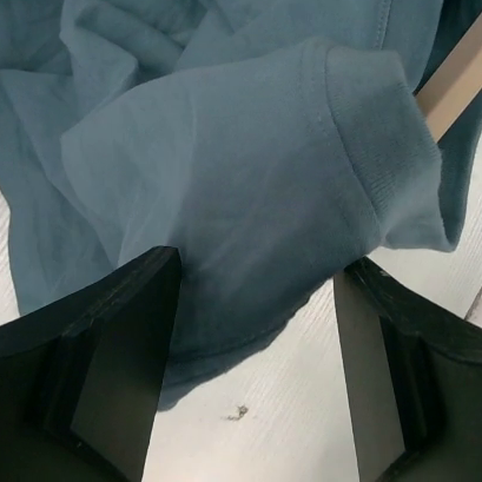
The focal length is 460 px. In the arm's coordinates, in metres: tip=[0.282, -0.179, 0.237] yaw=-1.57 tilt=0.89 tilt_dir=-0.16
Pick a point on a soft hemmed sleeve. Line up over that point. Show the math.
Soft hemmed sleeve: pixel (289, 152)
Where the gripper would land: (255, 258)
Offset right in the picture: about 0.006 m
Offset up in the picture: about 0.032 m
Picture right, in the arm's axes = (cos(yaw), sin(yaw)) = (cos(-1.57), sin(-1.57)) = (0.001, -1.000)
Picture up, in the arm's axes = (-sin(yaw), cos(yaw)) = (1.000, 0.001)
Move = offset right * picture right + offset up * picture up = 0.006 * (0.001, -1.000) + 0.032 * (1.000, 0.001) = (0.032, -0.006) m
New position = tip + move = (0.282, -0.179) + (0.032, -0.006) = (0.314, -0.185) m
Distance to move = sqrt(0.032^2 + (-0.006)^2) = 0.033 m
Lined up to begin with (within 0.02 m)? 0.033 >= 0.02, so no
